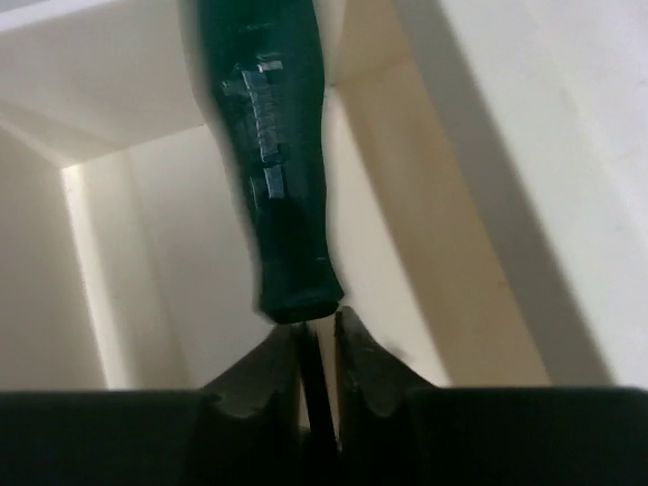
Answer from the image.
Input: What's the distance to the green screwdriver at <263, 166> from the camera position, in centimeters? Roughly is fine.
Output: About 11 centimeters.
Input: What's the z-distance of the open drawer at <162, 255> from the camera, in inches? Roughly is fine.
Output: I'd estimate 9 inches.
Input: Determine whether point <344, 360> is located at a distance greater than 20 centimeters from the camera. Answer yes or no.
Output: no
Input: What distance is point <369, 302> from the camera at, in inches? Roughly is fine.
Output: Point <369, 302> sits about 9 inches away.
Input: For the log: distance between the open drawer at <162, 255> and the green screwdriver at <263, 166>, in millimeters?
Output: I get 144 millimeters.
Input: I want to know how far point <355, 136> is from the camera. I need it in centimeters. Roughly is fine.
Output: 25 centimeters from the camera.
